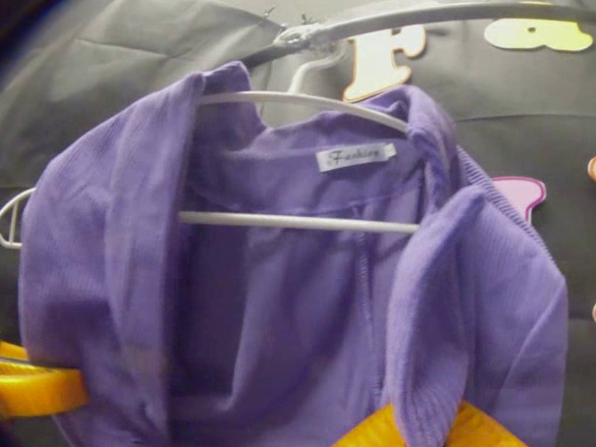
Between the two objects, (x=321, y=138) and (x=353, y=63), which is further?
(x=353, y=63)

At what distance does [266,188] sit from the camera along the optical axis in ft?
0.65

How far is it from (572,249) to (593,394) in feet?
0.89

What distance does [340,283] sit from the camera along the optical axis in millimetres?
186

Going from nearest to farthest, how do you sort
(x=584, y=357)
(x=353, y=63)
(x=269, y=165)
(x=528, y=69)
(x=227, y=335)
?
(x=227, y=335) → (x=269, y=165) → (x=584, y=357) → (x=528, y=69) → (x=353, y=63)

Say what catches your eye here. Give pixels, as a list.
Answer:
- white hanger (285, 220)
- rail (540, 7)

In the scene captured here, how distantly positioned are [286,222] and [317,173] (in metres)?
0.04

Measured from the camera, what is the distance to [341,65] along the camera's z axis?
0.71 m

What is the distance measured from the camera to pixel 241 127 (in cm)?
20.3

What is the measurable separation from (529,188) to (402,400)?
428 mm

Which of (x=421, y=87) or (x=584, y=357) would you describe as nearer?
(x=584, y=357)

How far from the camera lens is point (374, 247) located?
7.48 inches

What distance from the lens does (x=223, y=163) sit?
19.5 centimetres

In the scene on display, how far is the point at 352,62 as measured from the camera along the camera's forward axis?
0.69 metres

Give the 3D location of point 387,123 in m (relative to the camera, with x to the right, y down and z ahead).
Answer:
(0.054, -0.077, 0.196)

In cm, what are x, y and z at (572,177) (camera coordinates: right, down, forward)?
(38.3, -9.6, 32.2)

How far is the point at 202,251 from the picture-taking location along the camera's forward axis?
0.605 feet

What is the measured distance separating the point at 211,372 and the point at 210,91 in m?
0.20
